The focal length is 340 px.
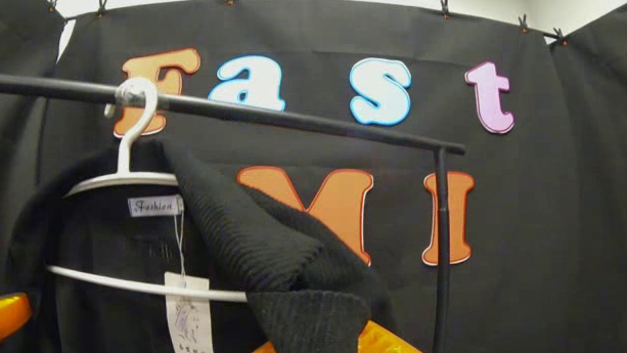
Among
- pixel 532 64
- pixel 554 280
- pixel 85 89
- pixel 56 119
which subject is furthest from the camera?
pixel 532 64

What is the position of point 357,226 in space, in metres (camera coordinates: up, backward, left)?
(-0.164, -0.924, -0.125)

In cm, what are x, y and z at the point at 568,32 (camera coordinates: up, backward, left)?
(79.9, -110.6, -127.7)

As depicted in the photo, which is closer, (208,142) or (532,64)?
(208,142)

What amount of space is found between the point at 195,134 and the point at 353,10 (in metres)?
0.780

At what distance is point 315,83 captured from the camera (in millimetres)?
1012

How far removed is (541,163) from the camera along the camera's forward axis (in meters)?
0.989

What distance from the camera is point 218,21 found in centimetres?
105.2

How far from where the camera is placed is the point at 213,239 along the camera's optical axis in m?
0.176

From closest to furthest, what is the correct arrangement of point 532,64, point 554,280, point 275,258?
1. point 275,258
2. point 554,280
3. point 532,64

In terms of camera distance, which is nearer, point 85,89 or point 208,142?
point 85,89

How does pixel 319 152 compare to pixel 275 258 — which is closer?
pixel 275 258

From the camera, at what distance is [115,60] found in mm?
977

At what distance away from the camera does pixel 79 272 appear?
24.1 cm

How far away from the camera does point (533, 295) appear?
887mm

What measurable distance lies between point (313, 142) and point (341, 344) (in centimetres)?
88.1

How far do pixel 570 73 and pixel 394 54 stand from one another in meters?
0.880

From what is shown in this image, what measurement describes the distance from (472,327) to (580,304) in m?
0.502

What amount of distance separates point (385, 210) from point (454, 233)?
245 mm

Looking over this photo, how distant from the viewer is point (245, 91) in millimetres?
995

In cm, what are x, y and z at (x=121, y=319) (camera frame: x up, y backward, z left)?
(-16.0, -24.8, 18.6)

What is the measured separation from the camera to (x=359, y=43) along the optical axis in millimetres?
1057

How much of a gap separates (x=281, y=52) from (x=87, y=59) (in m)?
0.779
